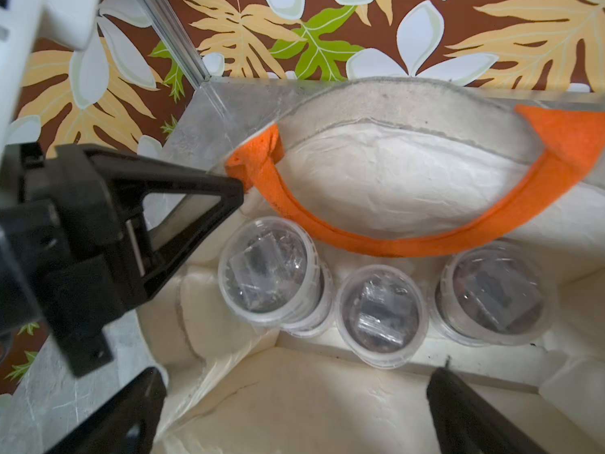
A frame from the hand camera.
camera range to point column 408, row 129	6in.
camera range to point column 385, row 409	10in.
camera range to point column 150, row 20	21in.
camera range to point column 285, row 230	7in.
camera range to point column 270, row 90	21in.
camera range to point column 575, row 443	8in.
